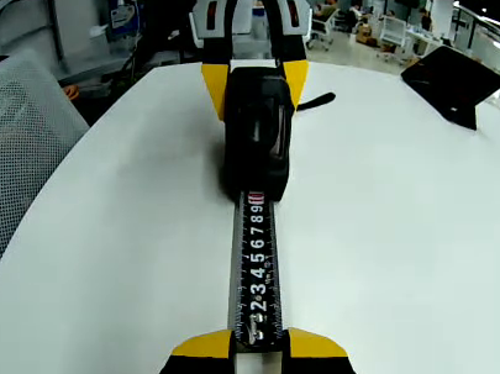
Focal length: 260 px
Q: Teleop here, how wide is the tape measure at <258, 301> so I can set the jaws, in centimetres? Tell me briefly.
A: 2.1 cm
